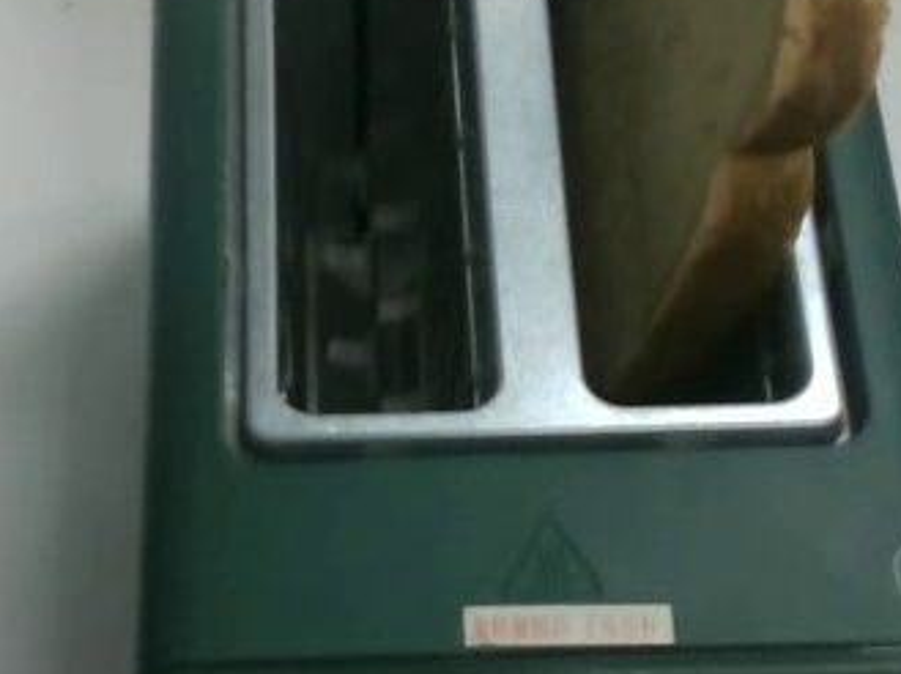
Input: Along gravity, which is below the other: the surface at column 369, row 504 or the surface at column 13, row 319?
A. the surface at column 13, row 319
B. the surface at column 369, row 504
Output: A. the surface at column 13, row 319
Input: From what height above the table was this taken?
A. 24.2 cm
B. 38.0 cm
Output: B. 38.0 cm
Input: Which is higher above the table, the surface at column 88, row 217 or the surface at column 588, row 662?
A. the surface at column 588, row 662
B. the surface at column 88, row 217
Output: A. the surface at column 588, row 662
